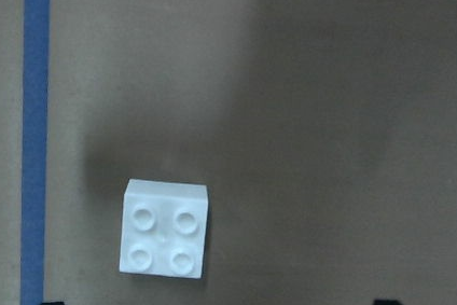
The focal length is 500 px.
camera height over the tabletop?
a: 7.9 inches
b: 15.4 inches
a
